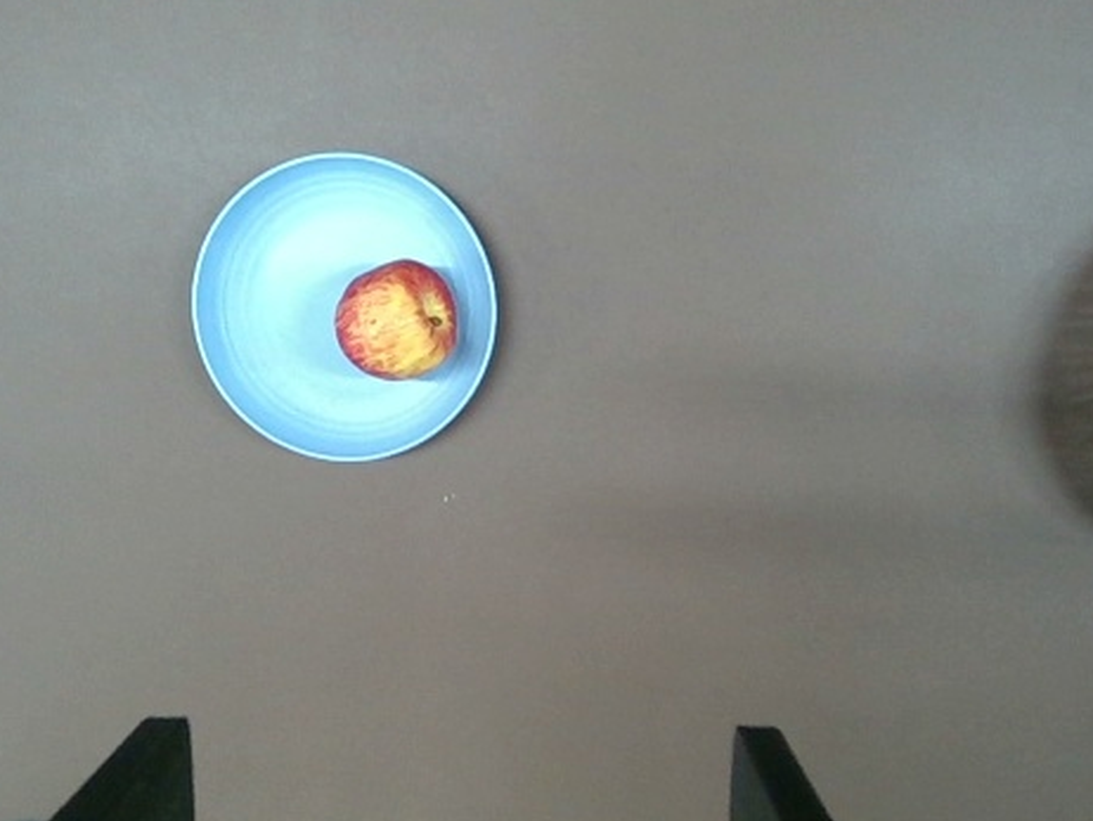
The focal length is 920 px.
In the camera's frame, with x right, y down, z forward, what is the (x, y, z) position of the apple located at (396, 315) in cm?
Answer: (-7.4, -7.0, 54.7)
